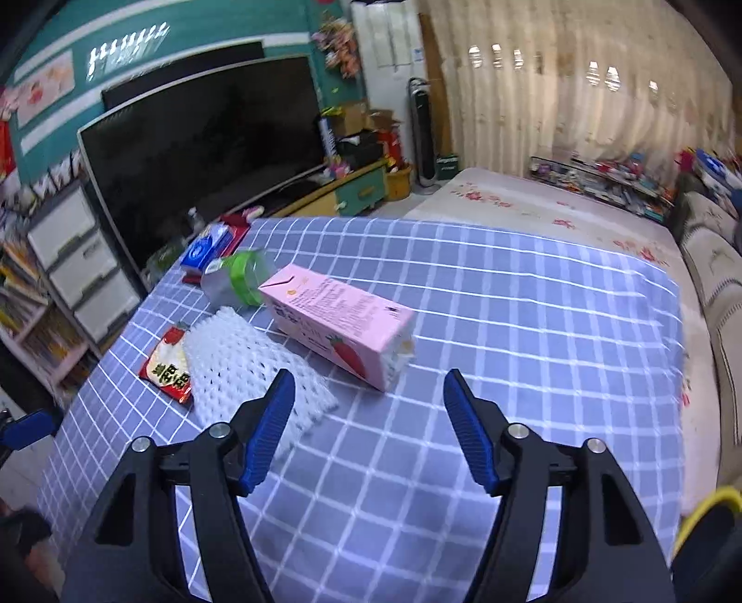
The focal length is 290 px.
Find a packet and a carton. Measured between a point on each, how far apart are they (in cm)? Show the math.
Packet: at (167, 368), depth ≈ 21.0 cm
Carton: at (341, 336), depth ≈ 17.2 cm
Difference across the image ≈ 17.2 cm
Depth difference = 21.0 - 17.2 = 3.8 cm
Total distance = sqrt(difference across the image^2 + depth difference^2) = sqrt(17.2^2 + 3.8^2) = 17.6 cm
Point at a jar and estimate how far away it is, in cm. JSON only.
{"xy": [236, 278], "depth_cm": 25.1}
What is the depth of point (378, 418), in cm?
17.5
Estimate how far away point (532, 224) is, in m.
1.302
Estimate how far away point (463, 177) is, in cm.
191.0
